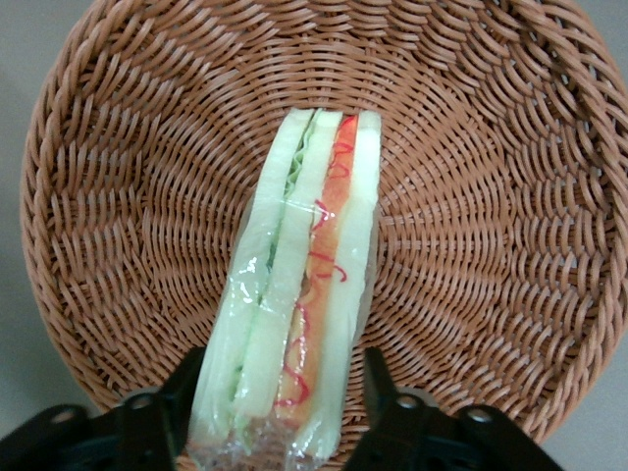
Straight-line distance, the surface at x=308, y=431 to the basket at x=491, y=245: 0.146 m.
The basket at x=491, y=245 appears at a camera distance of 0.209 m.
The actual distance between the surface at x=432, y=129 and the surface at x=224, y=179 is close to 0.118 m.
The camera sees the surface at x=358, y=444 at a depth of 0.088 m.
